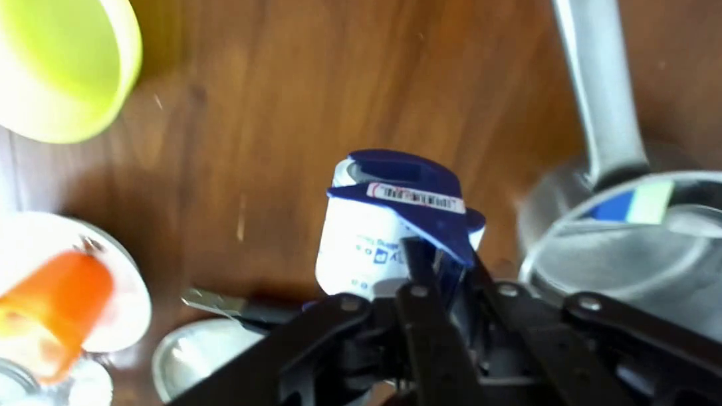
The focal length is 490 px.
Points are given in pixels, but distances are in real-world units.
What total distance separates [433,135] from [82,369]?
1.300 ft

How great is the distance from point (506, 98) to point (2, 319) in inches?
14.99

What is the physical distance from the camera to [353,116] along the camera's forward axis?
332 mm

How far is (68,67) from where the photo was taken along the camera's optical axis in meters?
0.33

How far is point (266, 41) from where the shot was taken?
31.3 cm

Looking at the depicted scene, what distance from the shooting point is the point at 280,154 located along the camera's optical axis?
0.35m

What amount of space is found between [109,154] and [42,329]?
136mm

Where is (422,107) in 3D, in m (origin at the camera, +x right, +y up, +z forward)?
(0.040, 0.063, 0.324)

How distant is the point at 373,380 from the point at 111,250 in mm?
337

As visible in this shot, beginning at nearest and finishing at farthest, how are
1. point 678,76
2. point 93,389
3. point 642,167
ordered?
1. point 642,167
2. point 678,76
3. point 93,389

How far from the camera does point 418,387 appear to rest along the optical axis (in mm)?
85

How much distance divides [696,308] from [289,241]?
0.28 meters

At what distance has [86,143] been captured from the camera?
1.179 feet

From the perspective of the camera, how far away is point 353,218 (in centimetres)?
17.1

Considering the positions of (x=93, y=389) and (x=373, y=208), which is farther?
(x=93, y=389)

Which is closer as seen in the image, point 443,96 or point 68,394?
point 443,96

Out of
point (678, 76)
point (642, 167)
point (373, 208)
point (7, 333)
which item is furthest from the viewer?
point (7, 333)

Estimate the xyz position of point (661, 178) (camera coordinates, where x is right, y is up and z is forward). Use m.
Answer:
(0.158, 0.013, 0.262)

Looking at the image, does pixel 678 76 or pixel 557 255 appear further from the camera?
pixel 557 255

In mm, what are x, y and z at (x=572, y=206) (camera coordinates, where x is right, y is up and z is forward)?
(114, -2, 267)

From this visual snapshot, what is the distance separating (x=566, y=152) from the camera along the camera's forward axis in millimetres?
330

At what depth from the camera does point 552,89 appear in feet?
1.02

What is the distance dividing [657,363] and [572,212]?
0.17m
